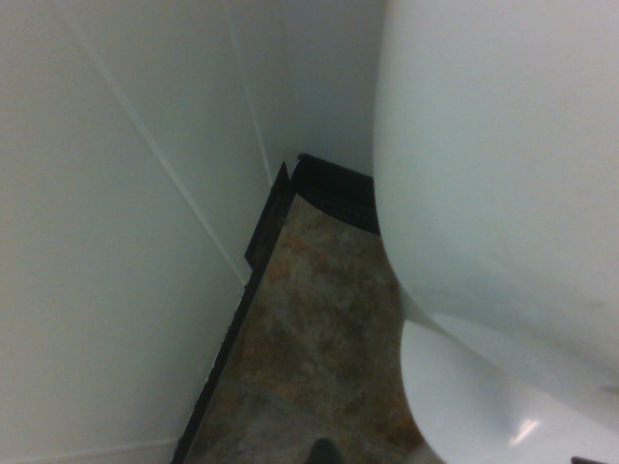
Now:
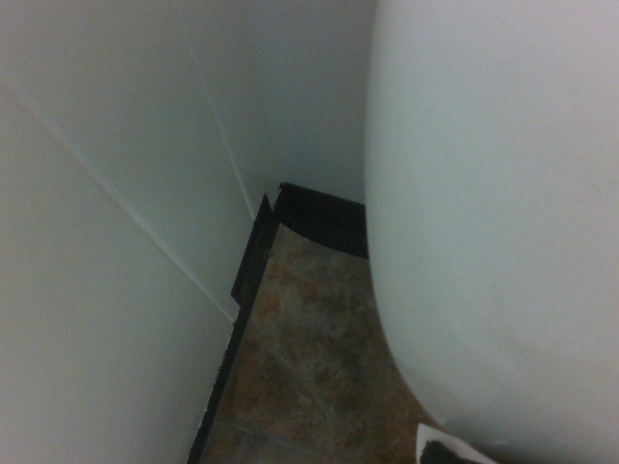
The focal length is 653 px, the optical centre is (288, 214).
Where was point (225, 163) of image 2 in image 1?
[248, 124]
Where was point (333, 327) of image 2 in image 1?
[340, 299]
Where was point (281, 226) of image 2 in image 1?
[297, 196]
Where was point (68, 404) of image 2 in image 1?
[90, 329]
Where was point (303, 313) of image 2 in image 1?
[312, 283]
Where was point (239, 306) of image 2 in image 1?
[251, 270]
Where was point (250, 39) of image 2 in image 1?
[281, 4]
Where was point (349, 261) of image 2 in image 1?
[360, 236]
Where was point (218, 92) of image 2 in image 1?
[248, 52]
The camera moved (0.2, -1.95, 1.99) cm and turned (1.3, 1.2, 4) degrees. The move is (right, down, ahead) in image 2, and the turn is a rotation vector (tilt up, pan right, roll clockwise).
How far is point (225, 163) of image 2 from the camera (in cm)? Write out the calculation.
In image 1: (248, 124)
Lens distortion: small
With the camera's turn undone = (248, 124) rotated by (-1.3, -1.2, -4) degrees = (229, 142)
Parallax in y = 142 - 163 = -21 px
Pixels from centre = 142 - 214 = -72 px
Depth = (focal length * move down - pixels from centre * move ahead) / parallax = (653 * (-1.95) - (-72) * 1.99) / (-21) = (-1273.35 - (-143.28)) / (-21) = -1130.07 / (-21) = 53.8 cm
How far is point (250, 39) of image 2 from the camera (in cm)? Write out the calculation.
In image 1: (281, 4)
Lens distortion: small
With the camera's turn undone = (281, 4) rotated by (-1.3, -1.2, -4) degrees = (253, 22)
Parallax in y = 22 - 39 = -17 px
Pixels from centre = 22 - 214 = -192 px
Depth = (focal length * move down - pixels from centre * move ahead) / parallax = (653 * (-1.95) - (-192) * 1.99) / (-17) = (-1273.35 - (-382.08)) / (-17) = -891.27 / (-17) = 52.4 cm
